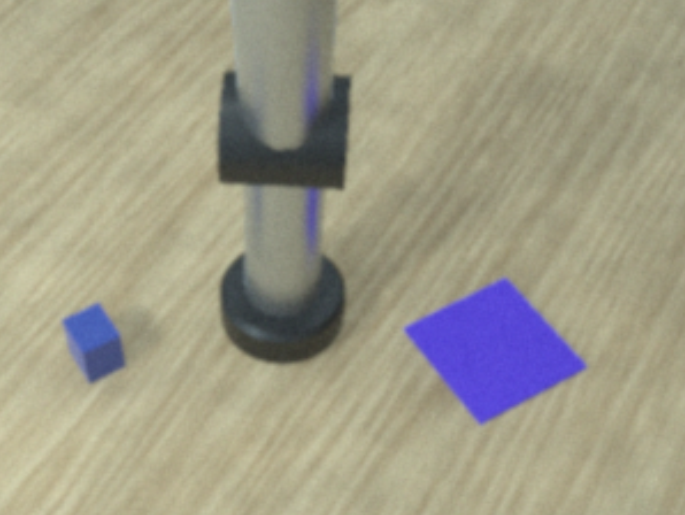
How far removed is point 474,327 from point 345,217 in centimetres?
13.8

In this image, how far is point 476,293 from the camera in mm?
815

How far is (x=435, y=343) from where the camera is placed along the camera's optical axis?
78.5 centimetres

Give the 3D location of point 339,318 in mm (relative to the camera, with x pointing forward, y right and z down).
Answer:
(766, -3, 42)

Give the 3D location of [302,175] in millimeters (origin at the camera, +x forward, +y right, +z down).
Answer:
(633, -24, -47)

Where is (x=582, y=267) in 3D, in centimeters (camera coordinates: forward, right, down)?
(84.1, 17.7, 0.8)

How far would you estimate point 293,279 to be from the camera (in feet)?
2.38

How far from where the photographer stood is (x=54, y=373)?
75.5cm

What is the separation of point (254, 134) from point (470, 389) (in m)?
0.26

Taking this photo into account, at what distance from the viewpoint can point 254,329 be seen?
2.452 feet

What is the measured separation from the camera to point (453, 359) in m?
0.78

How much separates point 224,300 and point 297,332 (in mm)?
58

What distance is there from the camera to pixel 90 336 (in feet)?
2.39

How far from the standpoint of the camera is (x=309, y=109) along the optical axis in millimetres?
591

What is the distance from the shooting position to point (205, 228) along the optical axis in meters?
0.85
